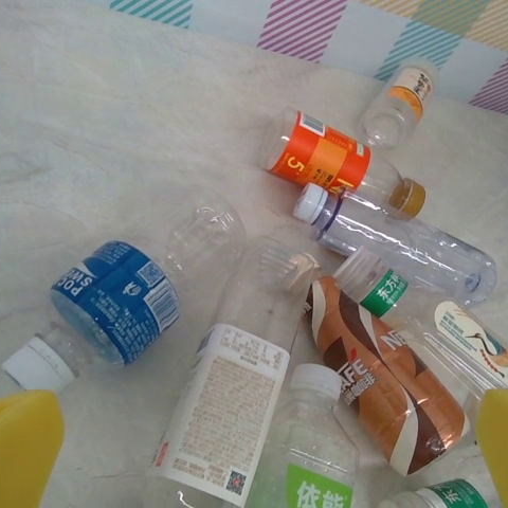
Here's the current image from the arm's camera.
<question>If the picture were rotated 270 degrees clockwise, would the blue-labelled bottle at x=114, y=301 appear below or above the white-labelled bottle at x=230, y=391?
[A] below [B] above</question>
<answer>A</answer>
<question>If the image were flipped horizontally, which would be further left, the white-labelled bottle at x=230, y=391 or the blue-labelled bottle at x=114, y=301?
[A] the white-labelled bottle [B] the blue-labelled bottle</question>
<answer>A</answer>
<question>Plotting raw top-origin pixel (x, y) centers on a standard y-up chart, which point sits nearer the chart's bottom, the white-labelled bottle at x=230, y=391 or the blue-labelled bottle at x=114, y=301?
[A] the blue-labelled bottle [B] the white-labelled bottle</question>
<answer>A</answer>
